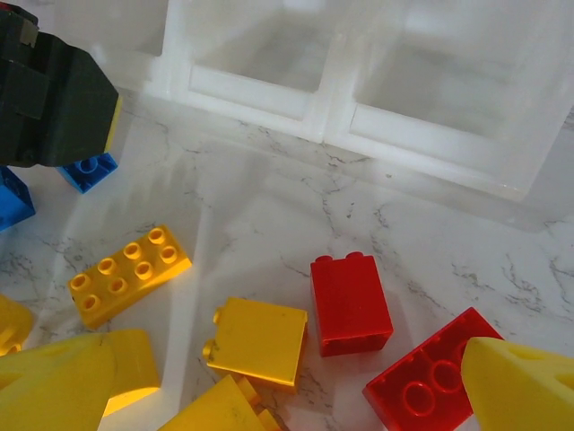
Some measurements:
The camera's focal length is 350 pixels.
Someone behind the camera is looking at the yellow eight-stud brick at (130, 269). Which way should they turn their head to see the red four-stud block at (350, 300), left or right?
right

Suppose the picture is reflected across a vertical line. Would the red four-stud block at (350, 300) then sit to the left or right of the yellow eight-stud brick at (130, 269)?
left

